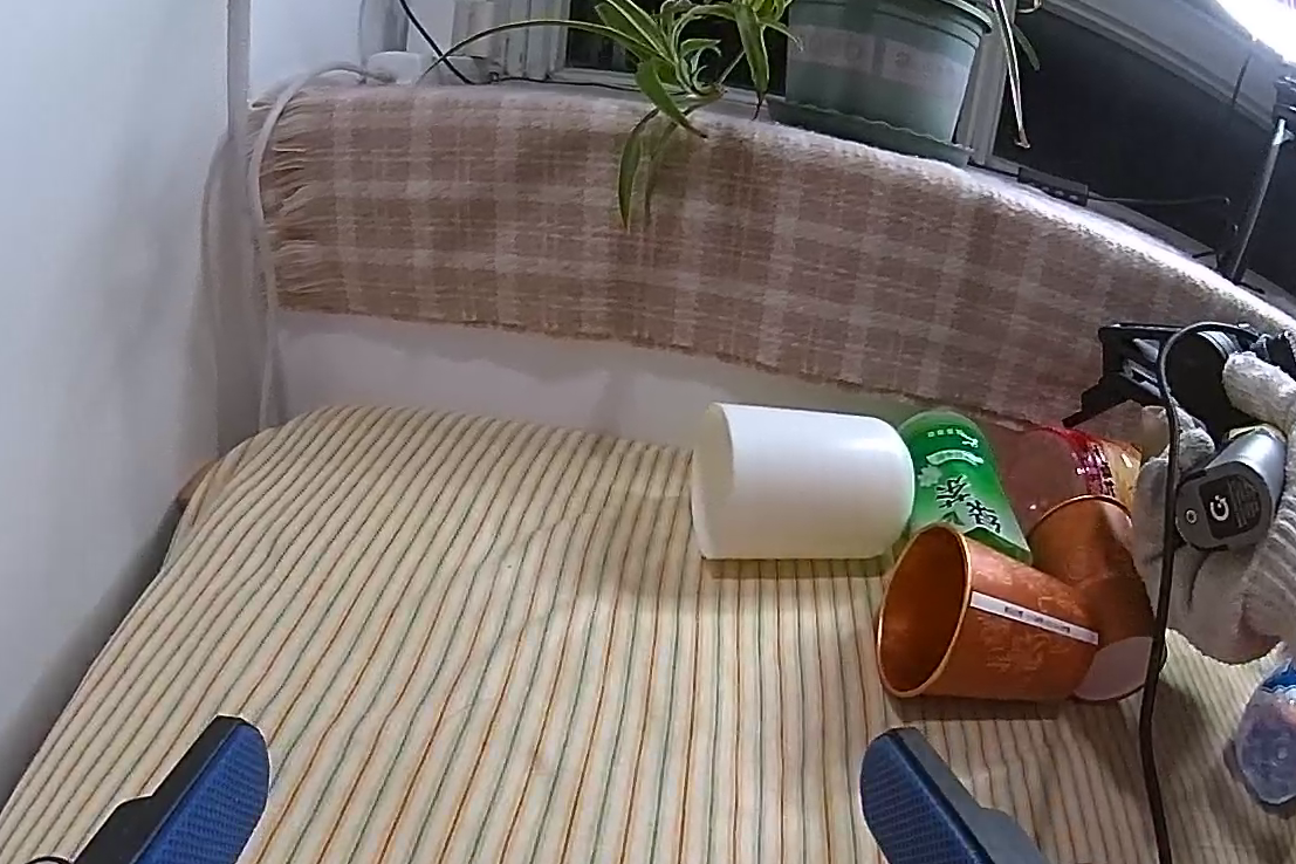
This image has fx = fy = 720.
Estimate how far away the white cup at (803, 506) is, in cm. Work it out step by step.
Real span: about 6.9 cm
Endpoints: (803, 410), (803, 559)
Apparent span = 559 - 410 = 149 px
Distance from the camera = focal length * real span / apparent span = 720 * 6.9 / 149 = 33.3 cm
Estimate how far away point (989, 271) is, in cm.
32.7
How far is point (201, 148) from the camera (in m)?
0.336
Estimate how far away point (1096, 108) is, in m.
0.793
